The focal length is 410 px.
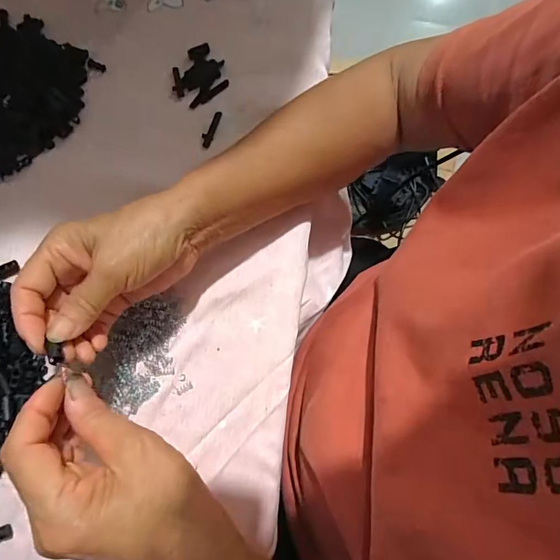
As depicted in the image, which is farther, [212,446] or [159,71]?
[159,71]

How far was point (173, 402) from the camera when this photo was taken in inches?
12.47

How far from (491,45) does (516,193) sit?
0.096 m

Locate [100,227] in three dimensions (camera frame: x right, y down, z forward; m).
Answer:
(-0.116, -0.033, 0.249)

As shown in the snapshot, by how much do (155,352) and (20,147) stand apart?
0.223m

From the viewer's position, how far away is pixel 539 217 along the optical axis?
23.4 centimetres

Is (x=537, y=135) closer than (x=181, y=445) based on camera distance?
Yes

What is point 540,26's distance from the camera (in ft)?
0.801

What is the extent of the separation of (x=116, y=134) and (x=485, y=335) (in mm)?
333

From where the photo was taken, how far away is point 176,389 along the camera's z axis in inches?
12.57

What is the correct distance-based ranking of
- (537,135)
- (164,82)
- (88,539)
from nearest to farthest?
1. (88,539)
2. (537,135)
3. (164,82)

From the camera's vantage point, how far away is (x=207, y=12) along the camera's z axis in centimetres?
40.0

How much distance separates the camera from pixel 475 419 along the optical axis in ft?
0.724

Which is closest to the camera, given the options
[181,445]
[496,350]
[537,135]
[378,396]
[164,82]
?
[496,350]

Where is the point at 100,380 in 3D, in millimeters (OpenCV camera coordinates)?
(-142, 79, 306)

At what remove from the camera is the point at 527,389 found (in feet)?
0.640

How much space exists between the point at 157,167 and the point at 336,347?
22.4 centimetres

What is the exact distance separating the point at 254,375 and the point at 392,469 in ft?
0.419

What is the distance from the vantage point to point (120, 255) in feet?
0.794

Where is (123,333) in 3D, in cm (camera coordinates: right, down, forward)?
(-12.6, 4.3, 31.3)

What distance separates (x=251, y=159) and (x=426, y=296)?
152 mm

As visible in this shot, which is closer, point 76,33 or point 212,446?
point 212,446

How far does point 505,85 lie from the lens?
26.1cm
